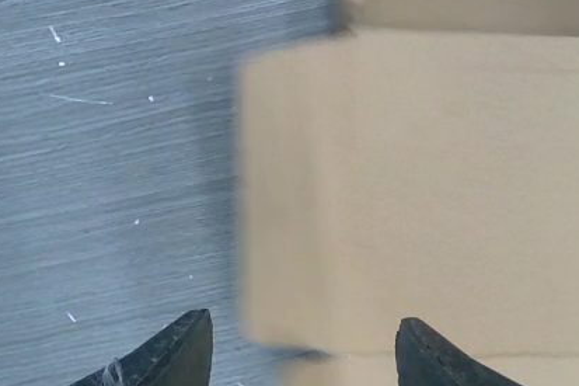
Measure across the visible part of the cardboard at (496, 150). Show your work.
True size ≈ 18.7 cm
Opposite edges: (496, 37), (496, 355)
Size in pixels = 355 - 37 = 318 px
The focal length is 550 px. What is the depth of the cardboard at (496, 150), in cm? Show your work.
Depth = focal length * true size / size in pixels = 550 * 18.7 / 318 = 32.3 cm
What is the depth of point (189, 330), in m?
0.126
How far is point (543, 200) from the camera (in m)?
0.323
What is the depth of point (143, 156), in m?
0.324
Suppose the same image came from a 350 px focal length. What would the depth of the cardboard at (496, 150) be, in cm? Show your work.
Depth = focal length * true size / size in pixels = 350 * 18.7 / 318 = 20.6 cm
